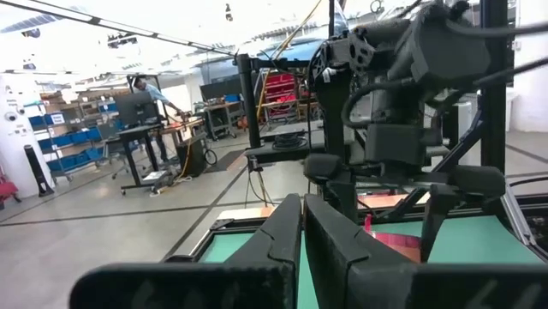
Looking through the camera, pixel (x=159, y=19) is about 15ft away.
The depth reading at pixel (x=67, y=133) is 17ft.
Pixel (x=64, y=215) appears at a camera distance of 13ft.
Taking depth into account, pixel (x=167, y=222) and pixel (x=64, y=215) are 6ft apart.
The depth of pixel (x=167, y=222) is 10ft.
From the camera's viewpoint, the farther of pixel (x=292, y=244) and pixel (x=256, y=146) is pixel (x=256, y=146).
